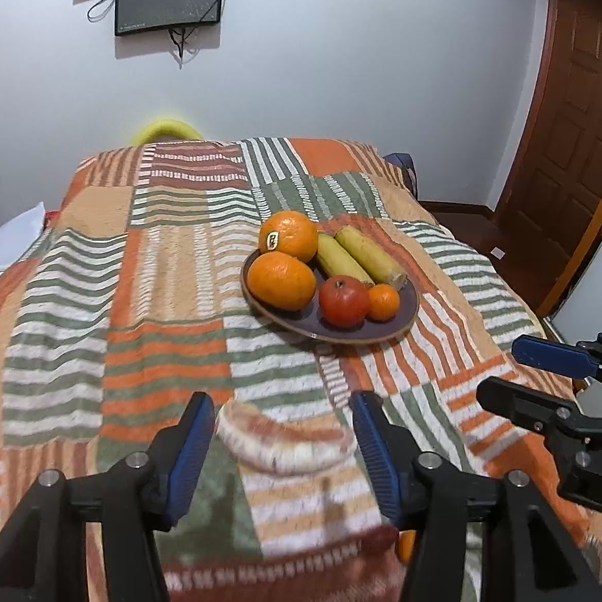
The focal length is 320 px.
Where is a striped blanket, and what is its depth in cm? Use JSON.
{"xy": [78, 321], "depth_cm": 27.0}
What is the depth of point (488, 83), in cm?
117.9
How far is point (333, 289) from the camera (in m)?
0.28
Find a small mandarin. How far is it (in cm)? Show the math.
Pixel: (384, 302)
Edge pixels: (383, 321), (384, 284)
Apparent size = √((384 - 383)² + (321 - 284)²) = 37 px
True size ≈ 3.7 cm
Depth = focal length · true size / apparent size = 320 · 3.7 / 37 = 32.0 cm
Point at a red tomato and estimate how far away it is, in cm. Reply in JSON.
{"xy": [344, 302], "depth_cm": 27.7}
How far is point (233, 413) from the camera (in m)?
0.22
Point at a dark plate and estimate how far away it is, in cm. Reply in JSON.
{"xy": [406, 316], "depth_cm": 31.0}
